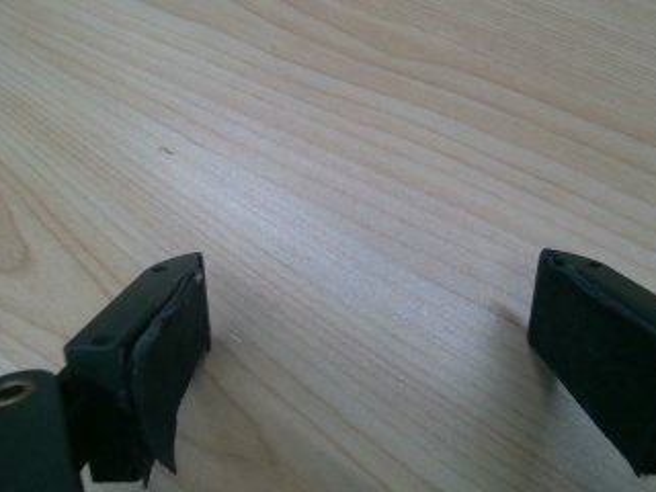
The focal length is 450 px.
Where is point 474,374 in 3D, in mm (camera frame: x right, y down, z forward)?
(34, 30, 102)

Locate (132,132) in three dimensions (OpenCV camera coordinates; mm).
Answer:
(-60, -35, 138)

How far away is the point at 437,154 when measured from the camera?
13.3cm

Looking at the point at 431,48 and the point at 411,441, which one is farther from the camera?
the point at 431,48

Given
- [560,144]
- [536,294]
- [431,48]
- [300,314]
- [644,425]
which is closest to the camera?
[644,425]

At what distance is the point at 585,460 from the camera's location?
0.307 ft

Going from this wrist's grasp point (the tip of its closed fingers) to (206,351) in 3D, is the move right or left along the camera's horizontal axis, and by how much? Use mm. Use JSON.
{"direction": "left", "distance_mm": 38}

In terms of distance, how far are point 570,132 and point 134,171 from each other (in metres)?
0.133

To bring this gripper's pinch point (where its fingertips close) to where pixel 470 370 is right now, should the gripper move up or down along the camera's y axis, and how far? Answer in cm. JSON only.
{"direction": "down", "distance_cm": 2.2}

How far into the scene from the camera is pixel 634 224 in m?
0.121

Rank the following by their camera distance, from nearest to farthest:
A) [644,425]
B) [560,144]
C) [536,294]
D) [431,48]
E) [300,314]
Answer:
[644,425], [536,294], [300,314], [560,144], [431,48]

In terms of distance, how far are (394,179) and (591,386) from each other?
0.074m

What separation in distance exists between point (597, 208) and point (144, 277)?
0.388 feet

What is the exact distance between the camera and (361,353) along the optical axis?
10.4cm

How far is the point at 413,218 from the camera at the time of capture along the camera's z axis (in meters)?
0.122

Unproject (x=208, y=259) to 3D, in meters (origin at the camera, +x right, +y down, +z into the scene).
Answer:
(-0.031, 0.003, 0.116)

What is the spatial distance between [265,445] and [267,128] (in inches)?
3.56

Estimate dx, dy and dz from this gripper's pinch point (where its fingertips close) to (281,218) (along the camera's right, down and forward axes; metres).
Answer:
(-0.023, -0.014, 0.010)

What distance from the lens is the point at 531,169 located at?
130mm

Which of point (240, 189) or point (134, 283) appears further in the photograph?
point (240, 189)

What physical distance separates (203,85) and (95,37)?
0.049 metres

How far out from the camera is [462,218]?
122mm

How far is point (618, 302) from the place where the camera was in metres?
0.068

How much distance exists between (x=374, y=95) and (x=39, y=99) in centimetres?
10.9

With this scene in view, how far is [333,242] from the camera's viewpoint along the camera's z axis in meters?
0.119

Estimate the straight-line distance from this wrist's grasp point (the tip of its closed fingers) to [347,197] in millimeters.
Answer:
24

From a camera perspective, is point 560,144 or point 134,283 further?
point 560,144
